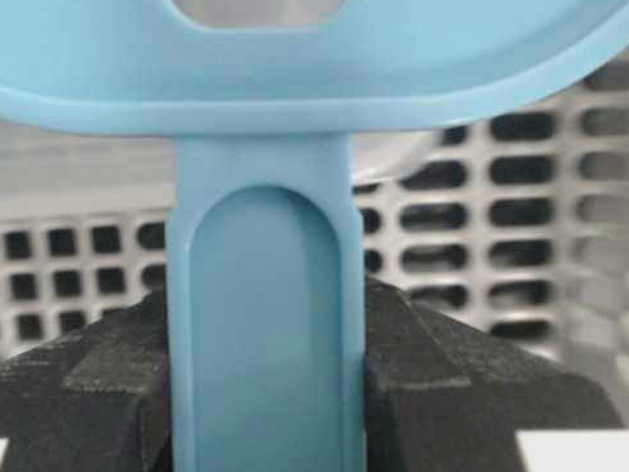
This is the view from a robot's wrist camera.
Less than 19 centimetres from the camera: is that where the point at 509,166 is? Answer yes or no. no
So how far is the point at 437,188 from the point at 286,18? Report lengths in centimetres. 9.4 centimetres
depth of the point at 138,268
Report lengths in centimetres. 26.5 centimetres
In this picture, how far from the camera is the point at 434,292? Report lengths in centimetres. 28.0 centimetres
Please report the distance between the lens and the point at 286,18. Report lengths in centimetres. 19.6 centimetres
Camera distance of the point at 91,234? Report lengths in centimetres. 26.4 centimetres
